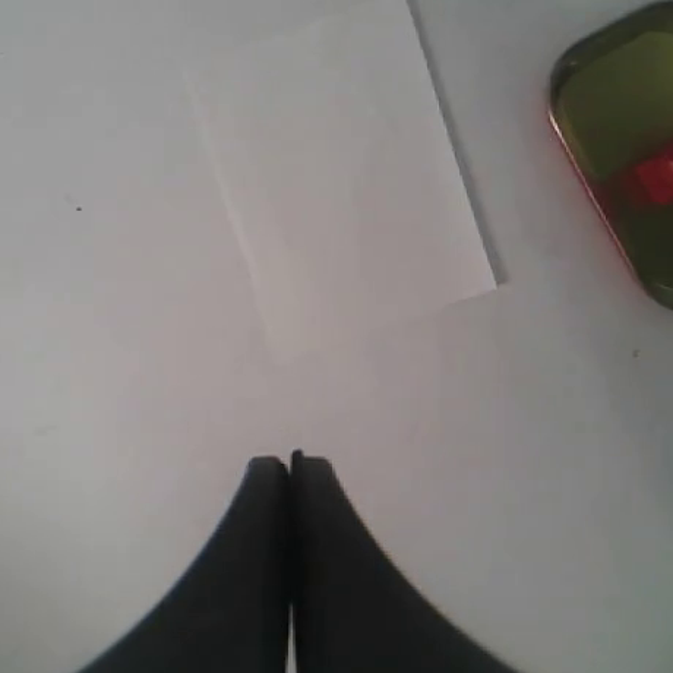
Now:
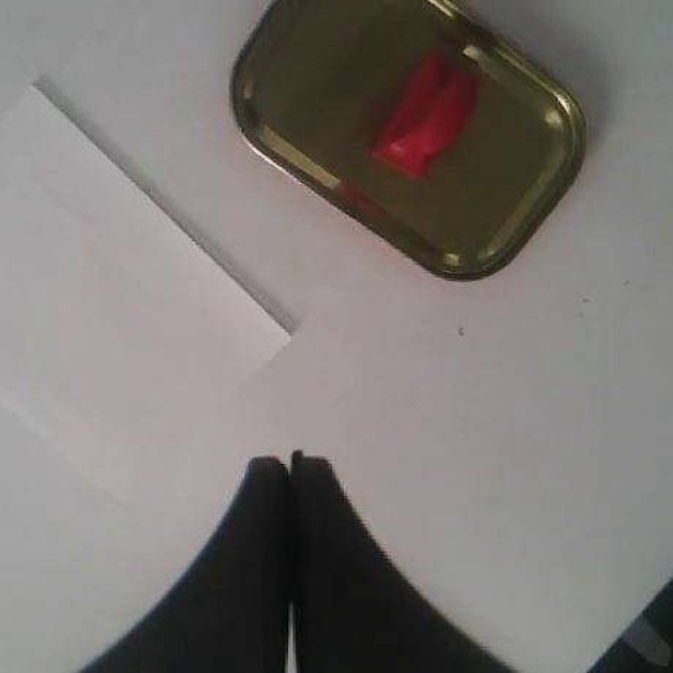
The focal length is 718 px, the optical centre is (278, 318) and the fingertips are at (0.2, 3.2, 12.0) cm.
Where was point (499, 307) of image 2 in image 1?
out of view
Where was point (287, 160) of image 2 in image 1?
[568, 139]
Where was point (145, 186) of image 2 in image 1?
[444, 109]
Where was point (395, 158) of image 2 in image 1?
[668, 172]
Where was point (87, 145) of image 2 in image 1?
[416, 56]
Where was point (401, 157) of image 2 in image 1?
out of view
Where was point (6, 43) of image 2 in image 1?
out of view
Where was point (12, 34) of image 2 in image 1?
out of view
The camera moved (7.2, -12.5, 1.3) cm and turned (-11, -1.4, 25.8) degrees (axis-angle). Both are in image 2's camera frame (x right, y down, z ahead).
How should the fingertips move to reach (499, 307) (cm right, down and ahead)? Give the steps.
Match in image 1: out of view, so can't triangulate
Depth ≈ 30.1 cm
Right of the camera = (x - centre x) · depth / focal length = (499 - 278) · 30.1 / 718 = 9.3 cm
Down from the camera = (y - centre y) · depth / focal length = (307 - 318) · 30.1 / 718 = -0.5 cm
From the fingertips = (right, down, depth) - fingertips = (9.3, -0.5, 30.1) - (0.2, 3.2, 12.0) = (9.1, -3.7, 18.1) cm
Would closing now pinch that exact spot? no
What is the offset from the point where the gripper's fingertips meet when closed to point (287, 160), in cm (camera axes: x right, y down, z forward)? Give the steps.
Match in image 1: (568, 139)
Lens distortion: small
With the camera's turn undone = (568, 139) rotated by (11, 1.4, -25.8) degrees = (464, -142)
Disparity in y = -142 - 160 = -302 px
Pixels from centre = -142 - 318 = -460 px
Depth = (focal length · move down - pixels from centre · move ahead) / disparity = (718 · (-12.5) - (-460) · 1.3) / (-302) = (-8975 - (-598)) / (-302) = -8377 / (-302) = 27.7 cm
Right of the camera = (x - centre x) · depth / focal length = (287 - 278) · 27.7 / 718 = 0.3 cm
Down from the camera = (y - centre y) · depth / focal length = (160 - 318) · 27.7 / 718 = -6.1 cm
From the fingertips = (right, down, depth) - fingertips = (0.3, -6.1, 27.7) - (0.2, 3.2, 12.0) = (0.1, -9.3, 15.7) cm
Would closing now pinch that exact spot? no
